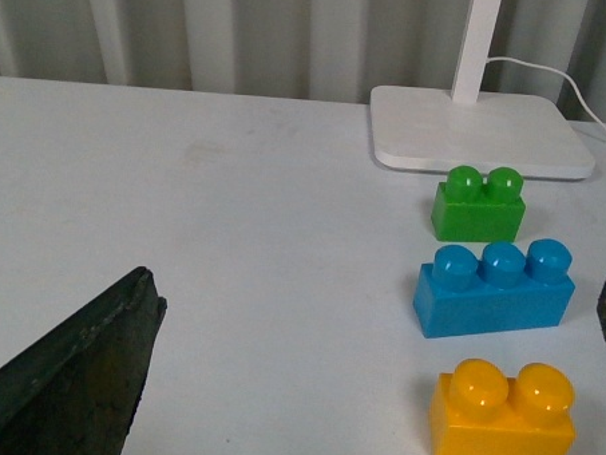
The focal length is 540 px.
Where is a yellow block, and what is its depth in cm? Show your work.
Location: (505, 416)
Edge pixels: (430, 411), (571, 420)
Apparent span = sqrt((571 - 430)^2 + (420 - 411)^2) = 141 px
Real span ≈ 6.7 cm
Distance from the camera = focal length * real span / apparent span = 540 * 6.7 / 141 = 25.7 cm
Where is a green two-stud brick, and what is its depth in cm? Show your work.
Location: (480, 204)
Edge pixels: (435, 203), (525, 206)
Apparent span = sqrt((525 - 435)^2 + (206 - 203)^2) = 90 px
Real span ≈ 6.7 cm
Distance from the camera = focal length * real span / apparent span = 540 * 6.7 / 90 = 40.2 cm
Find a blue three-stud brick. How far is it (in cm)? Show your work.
Location: (494, 287)
Edge pixels: (415, 294), (571, 279)
Apparent span = sqrt((571 - 415)^2 + (294 - 279)^2) = 157 px
Real span ≈ 9.9 cm
Distance from the camera = focal length * real span / apparent span = 540 * 9.9 / 157 = 34.1 cm
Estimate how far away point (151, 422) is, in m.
0.287
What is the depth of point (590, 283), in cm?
39.6
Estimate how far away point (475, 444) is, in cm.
26.0
